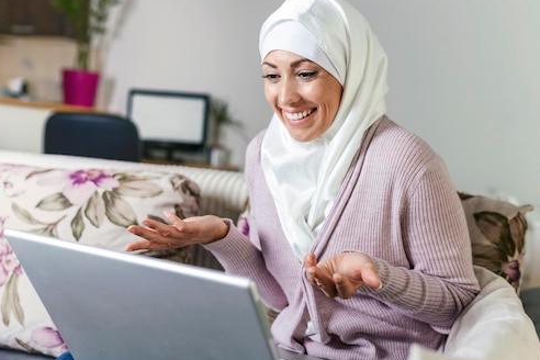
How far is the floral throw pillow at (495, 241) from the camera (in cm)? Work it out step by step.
Opposite edges: (516, 205), (516, 291)
Real size ≈ 17.5 cm
Size in the image = 291 − 205 = 86 px
Focal length ≈ 780 px
Distance = focal length × real size ÷ size in the image = 780 × 17.5 ÷ 86 = 158.7 cm
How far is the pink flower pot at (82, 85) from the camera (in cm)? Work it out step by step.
Opposite edges: (80, 69), (80, 106)
Real size ≈ 24.1 cm
Size in the image = 106 − 69 = 37 px
Distance = focal length × real size ÷ size in the image = 780 × 24.1 ÷ 37 = 508.1 cm
